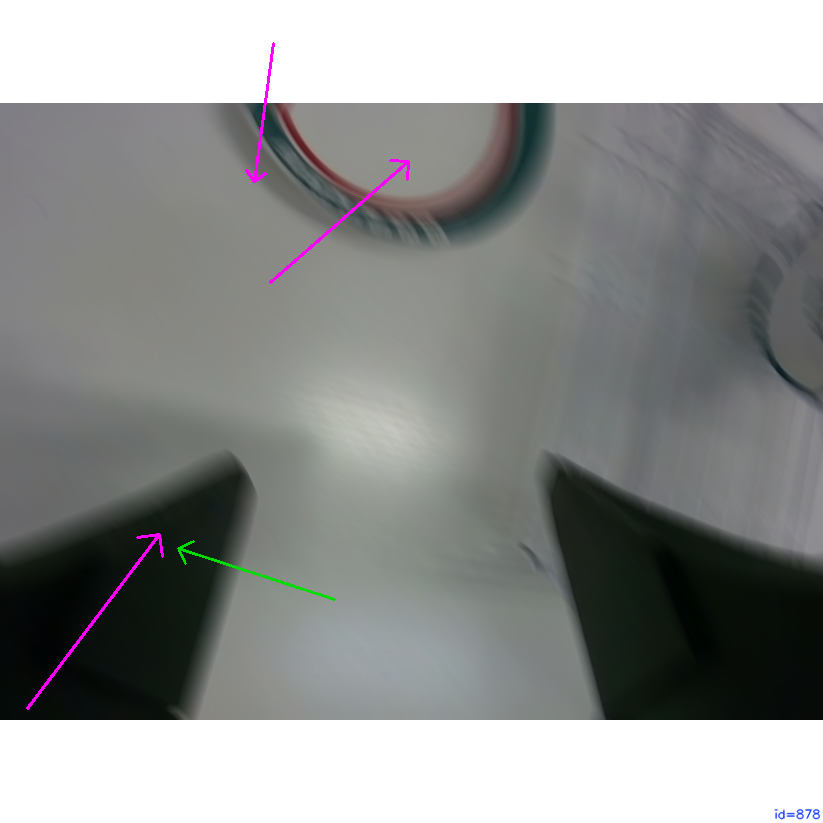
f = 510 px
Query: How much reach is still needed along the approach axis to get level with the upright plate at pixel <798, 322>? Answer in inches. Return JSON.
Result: {"result_in": 8.9}
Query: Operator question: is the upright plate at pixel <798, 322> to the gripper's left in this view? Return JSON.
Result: {"result": false}
